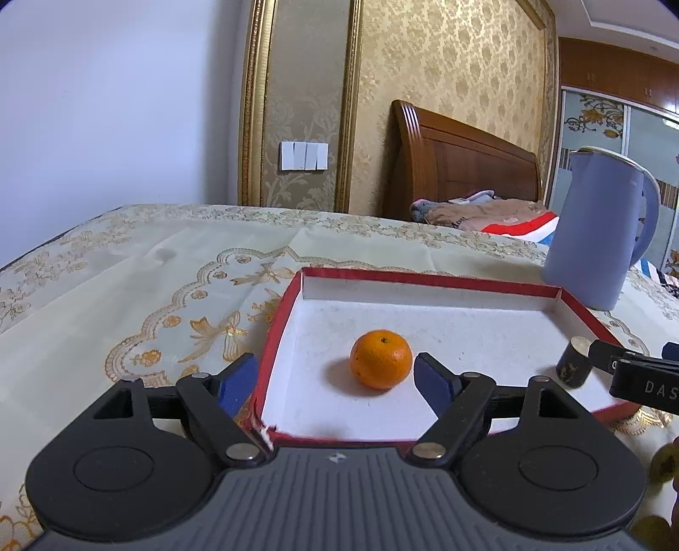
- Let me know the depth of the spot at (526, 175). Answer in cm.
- Roughly 197 cm from the viewpoint.
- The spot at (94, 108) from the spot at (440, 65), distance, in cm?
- Best guess: 143 cm.
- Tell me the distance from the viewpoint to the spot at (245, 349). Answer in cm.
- Looks like 24 cm.
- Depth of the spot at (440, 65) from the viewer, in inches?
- Close to 47 in.
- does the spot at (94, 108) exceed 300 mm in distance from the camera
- Yep
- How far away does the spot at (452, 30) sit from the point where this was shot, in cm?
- Depth: 116 cm.
